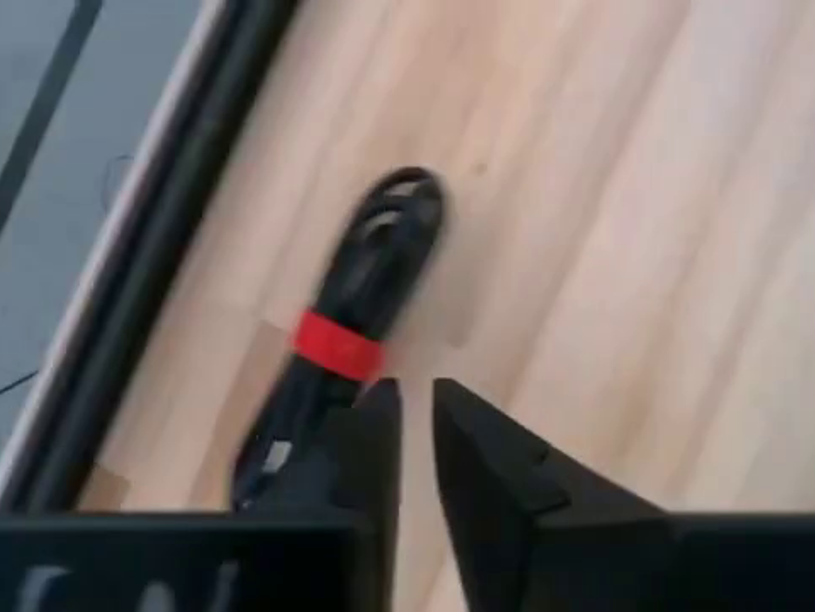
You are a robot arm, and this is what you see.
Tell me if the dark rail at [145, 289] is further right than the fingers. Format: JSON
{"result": false}
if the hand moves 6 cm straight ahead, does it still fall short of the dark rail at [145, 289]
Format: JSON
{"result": true}
